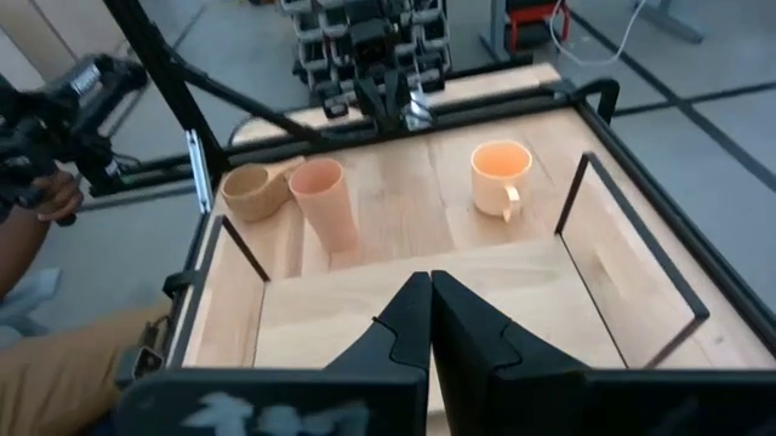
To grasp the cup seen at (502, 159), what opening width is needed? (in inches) Around 2.9 inches
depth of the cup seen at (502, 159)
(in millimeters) Around 590 millimeters
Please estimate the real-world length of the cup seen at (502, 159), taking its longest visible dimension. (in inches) Around 4.4 inches
